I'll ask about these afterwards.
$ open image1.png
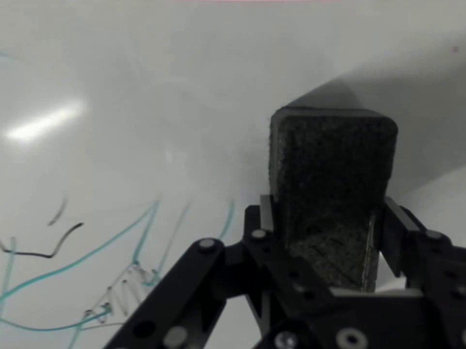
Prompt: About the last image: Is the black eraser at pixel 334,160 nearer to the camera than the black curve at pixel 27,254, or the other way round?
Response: the black eraser

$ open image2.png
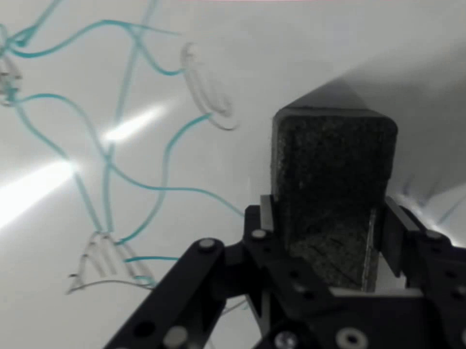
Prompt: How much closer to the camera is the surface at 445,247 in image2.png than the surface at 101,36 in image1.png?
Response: 0.027 m

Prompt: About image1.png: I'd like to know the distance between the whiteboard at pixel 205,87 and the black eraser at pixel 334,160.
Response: 0.066 m

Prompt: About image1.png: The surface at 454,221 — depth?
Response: 0.176 m

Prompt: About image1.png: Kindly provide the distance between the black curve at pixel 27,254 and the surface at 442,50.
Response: 0.222 m

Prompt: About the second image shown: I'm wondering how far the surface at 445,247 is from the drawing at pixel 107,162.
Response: 0.156 m

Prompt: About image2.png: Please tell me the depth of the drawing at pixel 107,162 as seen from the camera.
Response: 0.176 m

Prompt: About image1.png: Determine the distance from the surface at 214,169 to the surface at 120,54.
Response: 0.065 m

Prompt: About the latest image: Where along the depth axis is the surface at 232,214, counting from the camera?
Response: 0.182 m

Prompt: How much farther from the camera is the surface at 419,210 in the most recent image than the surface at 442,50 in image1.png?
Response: 0.024 m

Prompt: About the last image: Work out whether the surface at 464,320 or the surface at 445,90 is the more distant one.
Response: the surface at 445,90

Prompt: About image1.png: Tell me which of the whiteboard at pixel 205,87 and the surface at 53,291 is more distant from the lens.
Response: the surface at 53,291

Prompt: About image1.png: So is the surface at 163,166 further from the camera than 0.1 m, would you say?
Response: yes

